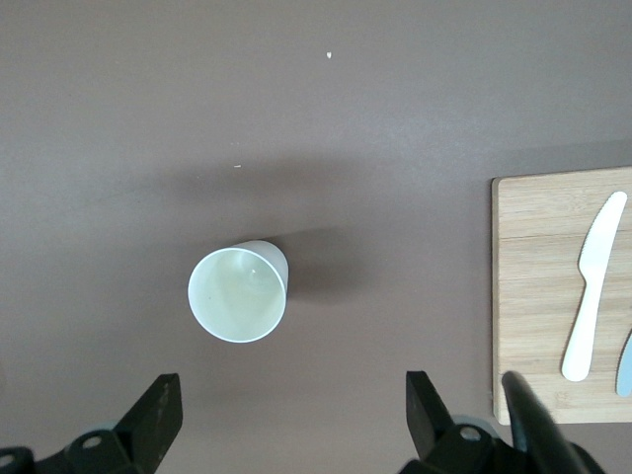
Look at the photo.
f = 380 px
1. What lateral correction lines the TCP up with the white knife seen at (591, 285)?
10.0 inches right, more or less.
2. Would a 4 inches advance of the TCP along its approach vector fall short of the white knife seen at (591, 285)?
Yep
